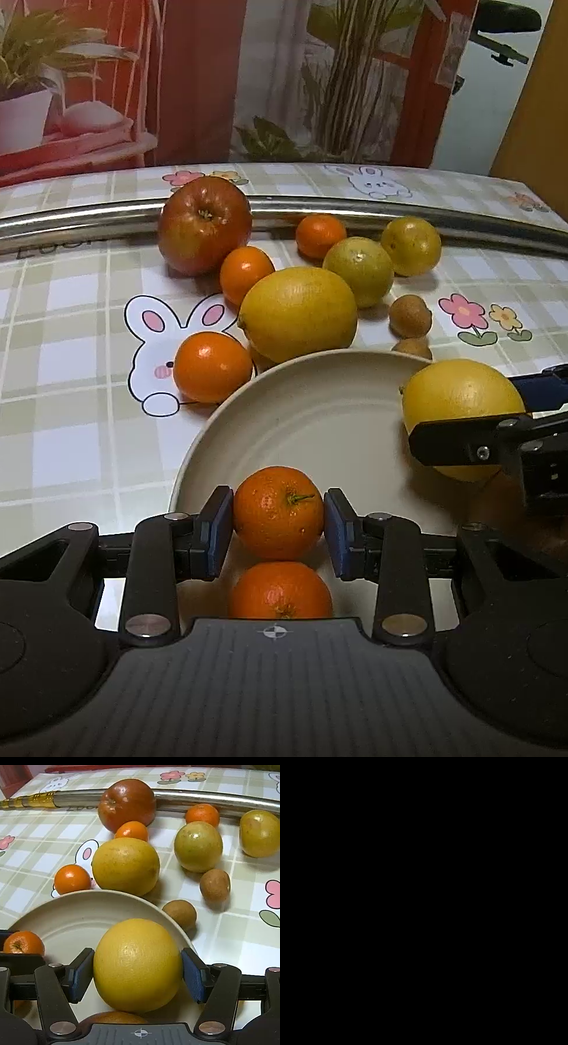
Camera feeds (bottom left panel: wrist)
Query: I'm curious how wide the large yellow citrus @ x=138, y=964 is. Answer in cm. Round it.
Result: 5 cm
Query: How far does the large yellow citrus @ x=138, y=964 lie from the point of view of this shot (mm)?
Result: 116 mm
